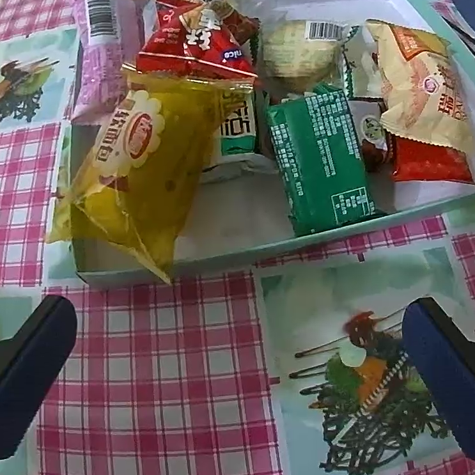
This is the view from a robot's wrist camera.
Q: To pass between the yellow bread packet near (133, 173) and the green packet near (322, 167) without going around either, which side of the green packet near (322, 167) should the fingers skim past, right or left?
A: left
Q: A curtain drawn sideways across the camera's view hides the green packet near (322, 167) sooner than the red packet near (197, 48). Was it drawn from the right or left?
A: right
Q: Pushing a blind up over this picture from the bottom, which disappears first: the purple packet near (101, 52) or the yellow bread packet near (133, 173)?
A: the yellow bread packet
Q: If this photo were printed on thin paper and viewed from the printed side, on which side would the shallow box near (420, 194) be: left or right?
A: right
